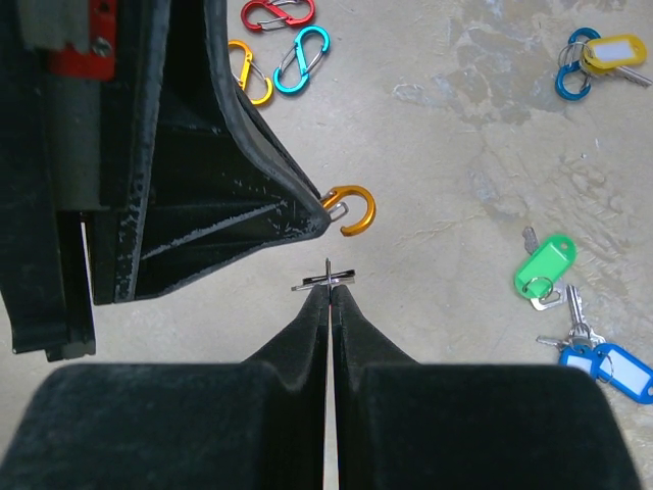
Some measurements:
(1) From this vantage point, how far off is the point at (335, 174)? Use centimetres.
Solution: 26.7 cm.
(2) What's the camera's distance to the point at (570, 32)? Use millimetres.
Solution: 270 mm.
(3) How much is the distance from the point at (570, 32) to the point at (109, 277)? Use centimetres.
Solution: 31.7 cm.
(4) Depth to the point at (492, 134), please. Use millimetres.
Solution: 265 mm.
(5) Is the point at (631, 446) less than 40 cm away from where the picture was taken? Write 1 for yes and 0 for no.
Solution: 1
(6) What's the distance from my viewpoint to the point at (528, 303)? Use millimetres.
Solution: 255 mm.
